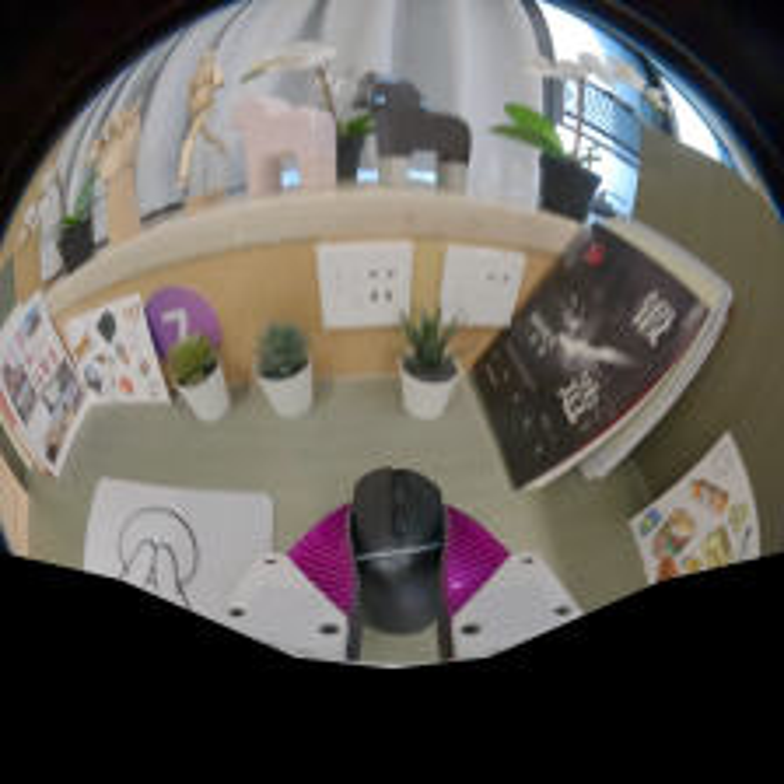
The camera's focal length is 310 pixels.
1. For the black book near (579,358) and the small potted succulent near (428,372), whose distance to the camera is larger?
the small potted succulent
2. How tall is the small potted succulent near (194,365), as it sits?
~8.8 cm
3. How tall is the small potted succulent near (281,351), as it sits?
~9.5 cm
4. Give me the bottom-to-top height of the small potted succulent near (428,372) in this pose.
~10.0 cm
